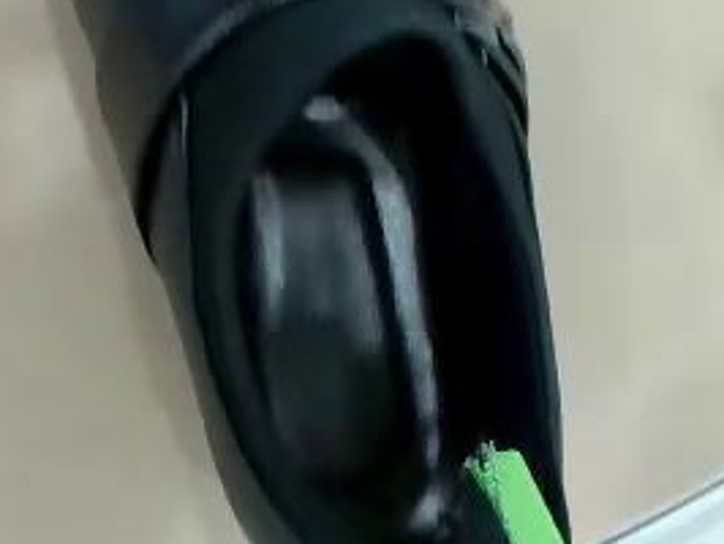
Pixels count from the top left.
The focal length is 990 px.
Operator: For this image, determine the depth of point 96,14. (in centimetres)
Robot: 16.6 cm.
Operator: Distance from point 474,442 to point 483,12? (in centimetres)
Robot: 7.8 cm.
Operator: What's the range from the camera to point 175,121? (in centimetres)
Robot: 14.6 cm.
